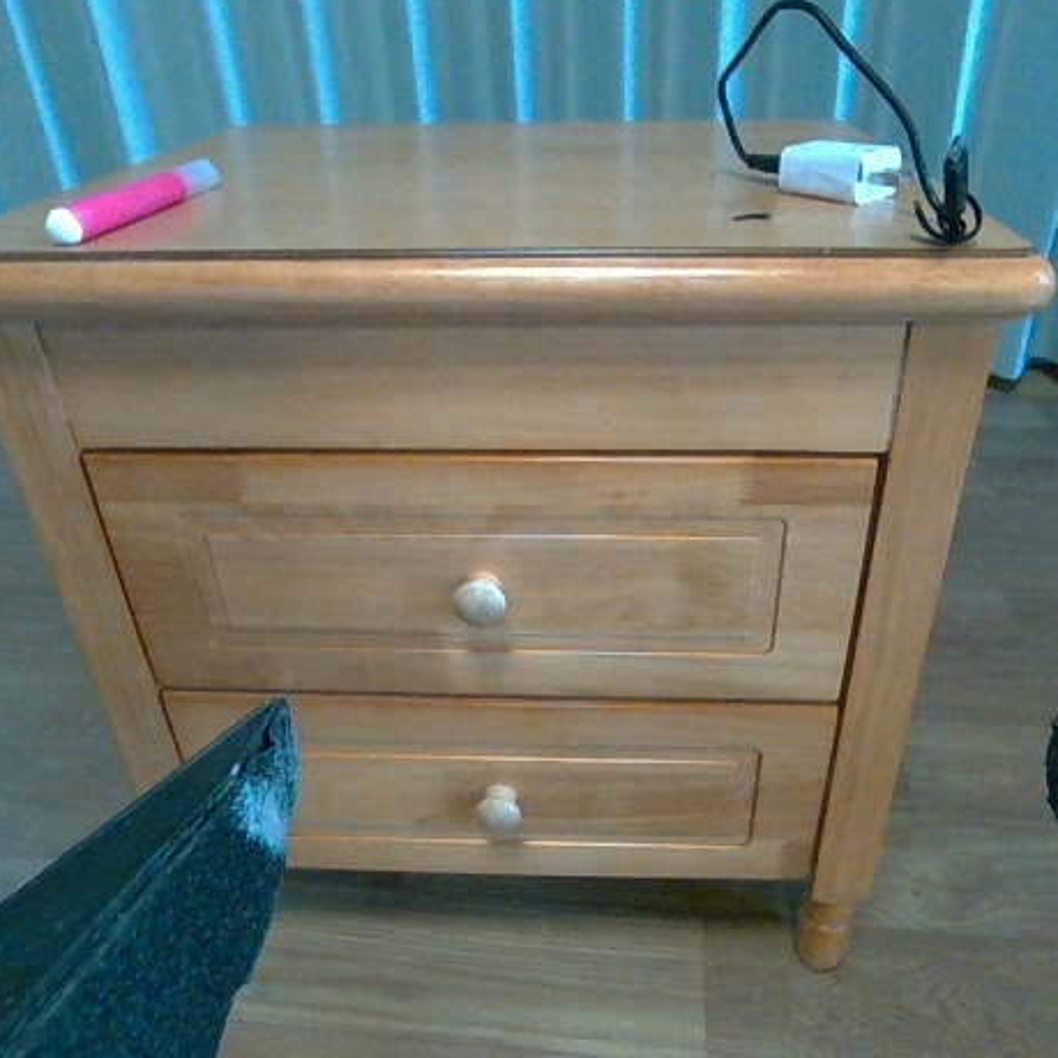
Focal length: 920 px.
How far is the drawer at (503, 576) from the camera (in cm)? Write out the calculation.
Physical span ≈ 36.7 cm
Edges: (122, 572), (859, 580)
Span in pixels = √((859 - 122)² + (580 - 572)²) = 737 px
Depth = focal length · physical span / span in pixels = 920 · 36.7 / 737 = 45.8 cm
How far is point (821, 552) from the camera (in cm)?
43.6
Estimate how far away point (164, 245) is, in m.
0.383
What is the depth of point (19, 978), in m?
0.061
